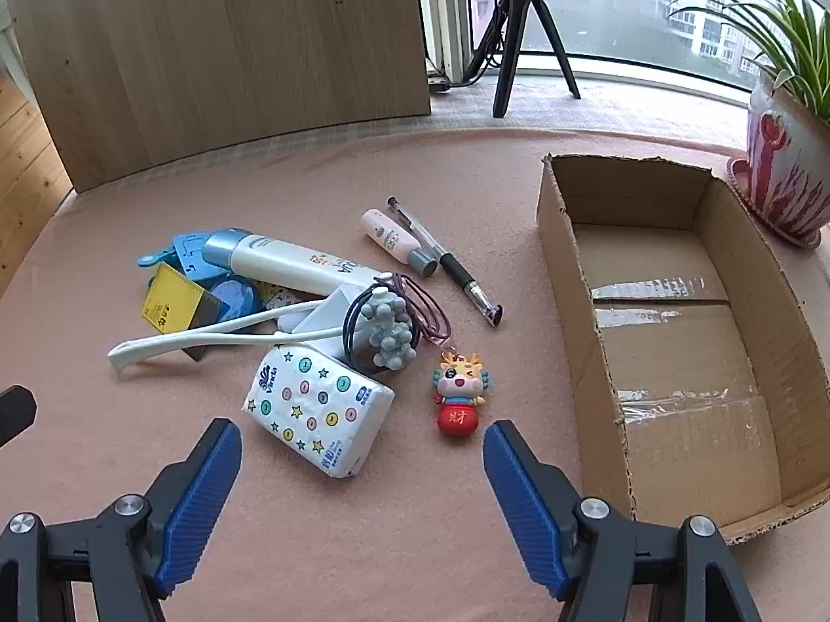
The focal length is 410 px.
- the keychain toy at (x=458, y=382) span: 45 millimeters
